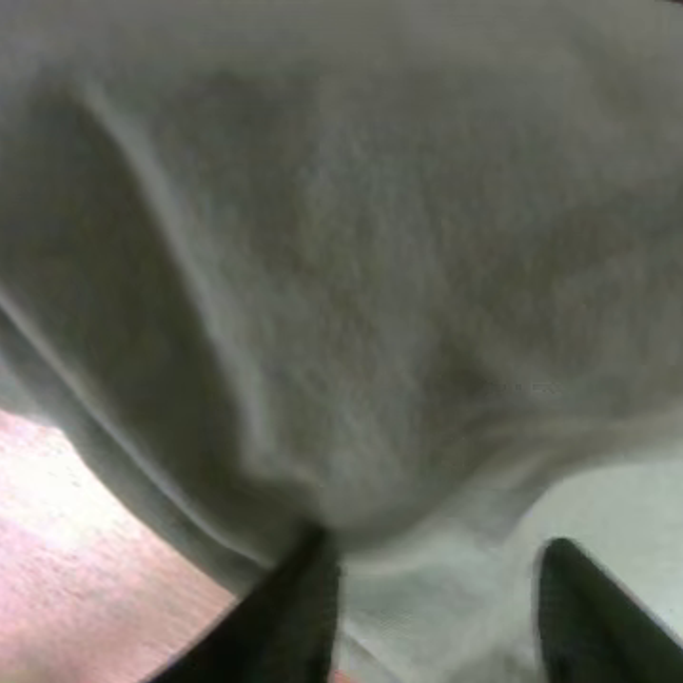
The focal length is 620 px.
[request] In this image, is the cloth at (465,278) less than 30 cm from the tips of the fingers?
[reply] yes
